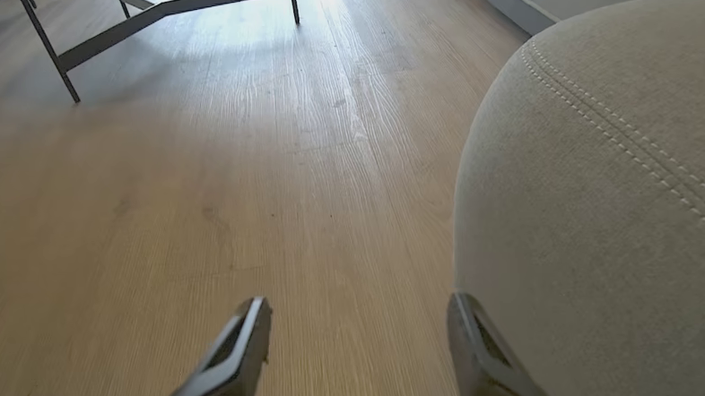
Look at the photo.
Q: which is deeper the seat at (679, 183) or the spot at (484, 256)
Reply in plain English.
A: Ranking the seat at (679, 183) and the spot at (484, 256) by depth, the farther comes out as the spot at (484, 256).
Q: What's the distance to the spot at (335, 209) from the camera position? Reply in plain English.
A: From the lens, the spot at (335, 209) is about 716 mm away.
Q: the spot at (554, 160) or the spot at (442, 21) nearer to camera
Reply in plain English.
A: Of the spot at (554, 160) and the spot at (442, 21), nearest the camera position is the spot at (554, 160).
Q: the depth at the spot at (138, 320)? Reply in plain English.
A: The spot at (138, 320) is at a depth of 585 mm.
Q: Next, the distance between the spot at (484, 256) and the seat at (679, 183). Reply in plain English.
A: Going straight from the spot at (484, 256) to the seat at (679, 183) covers 149 mm.
Q: distance from camera to the spot at (121, 192)? Reply in plain English.
A: The spot at (121, 192) has a depth from the camera of 834 mm.
Q: From the camera's point of view, is the spot at (72, 75) more than 800 mm away? Yes or no?
A: Yes
